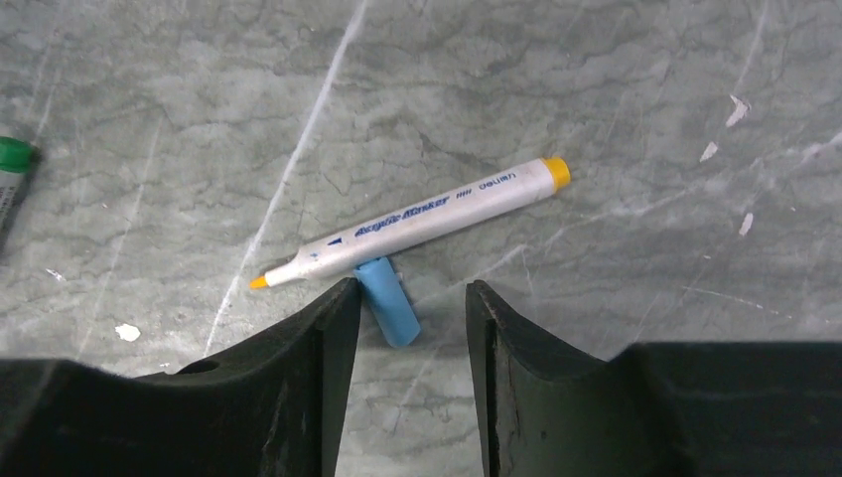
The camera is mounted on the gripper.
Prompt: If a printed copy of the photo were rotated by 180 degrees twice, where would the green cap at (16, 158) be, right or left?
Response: left

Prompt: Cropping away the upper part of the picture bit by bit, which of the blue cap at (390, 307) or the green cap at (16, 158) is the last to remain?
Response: the blue cap

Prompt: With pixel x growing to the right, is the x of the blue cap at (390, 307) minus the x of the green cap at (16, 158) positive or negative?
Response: positive

